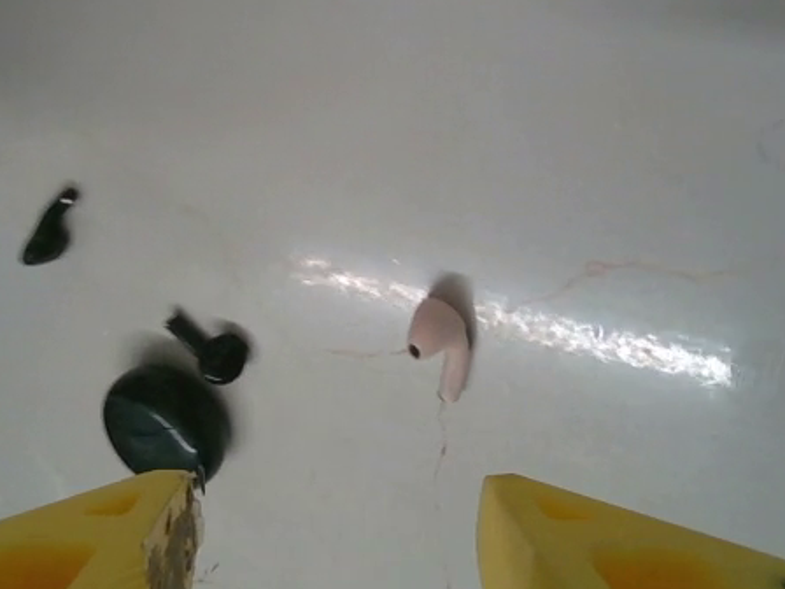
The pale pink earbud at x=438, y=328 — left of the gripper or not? No
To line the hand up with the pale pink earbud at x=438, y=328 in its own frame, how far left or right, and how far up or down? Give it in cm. Right: 2.7 cm, down: 2.4 cm
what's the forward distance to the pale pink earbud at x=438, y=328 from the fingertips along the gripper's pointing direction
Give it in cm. 8.2 cm
